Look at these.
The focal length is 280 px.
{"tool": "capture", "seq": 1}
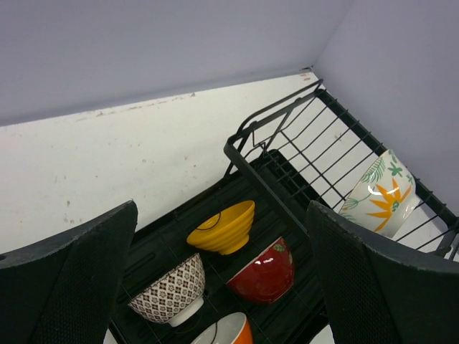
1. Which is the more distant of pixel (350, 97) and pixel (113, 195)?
pixel (350, 97)
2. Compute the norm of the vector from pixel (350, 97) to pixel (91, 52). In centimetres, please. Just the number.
73.8
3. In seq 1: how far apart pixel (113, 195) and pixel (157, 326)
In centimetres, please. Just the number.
25.3
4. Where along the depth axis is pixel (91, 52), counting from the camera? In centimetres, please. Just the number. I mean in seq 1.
51.8
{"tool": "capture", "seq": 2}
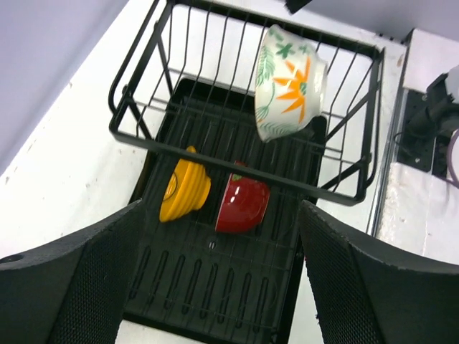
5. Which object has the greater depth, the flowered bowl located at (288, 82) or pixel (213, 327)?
pixel (213, 327)
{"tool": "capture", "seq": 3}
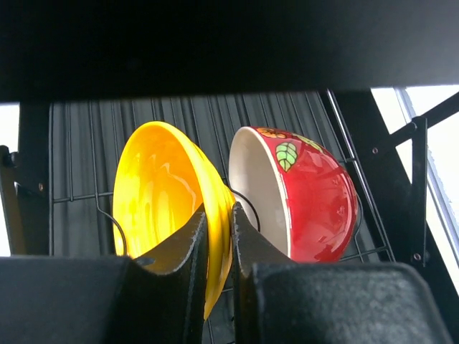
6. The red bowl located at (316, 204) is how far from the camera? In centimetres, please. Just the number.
14.8
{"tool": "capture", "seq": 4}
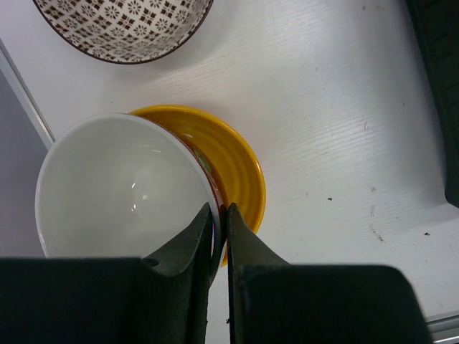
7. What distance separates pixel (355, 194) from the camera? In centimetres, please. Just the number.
26.3
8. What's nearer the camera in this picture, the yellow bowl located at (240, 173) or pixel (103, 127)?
pixel (103, 127)
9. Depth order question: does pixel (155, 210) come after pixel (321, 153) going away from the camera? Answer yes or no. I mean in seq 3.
Yes
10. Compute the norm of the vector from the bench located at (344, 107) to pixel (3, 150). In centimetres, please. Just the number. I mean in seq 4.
30.3
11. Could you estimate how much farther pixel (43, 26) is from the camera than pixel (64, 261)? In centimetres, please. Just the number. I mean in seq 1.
35.9
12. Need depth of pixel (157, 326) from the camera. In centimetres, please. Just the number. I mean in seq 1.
42.5
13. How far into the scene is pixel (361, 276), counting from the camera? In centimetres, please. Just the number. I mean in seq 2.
7.6
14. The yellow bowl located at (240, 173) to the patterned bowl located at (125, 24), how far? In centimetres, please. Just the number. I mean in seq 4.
14.4
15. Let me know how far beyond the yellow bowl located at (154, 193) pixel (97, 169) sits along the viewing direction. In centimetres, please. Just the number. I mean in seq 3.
5.9
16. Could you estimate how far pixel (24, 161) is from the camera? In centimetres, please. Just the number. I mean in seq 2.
54.2
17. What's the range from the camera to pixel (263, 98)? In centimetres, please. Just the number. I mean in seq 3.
32.1
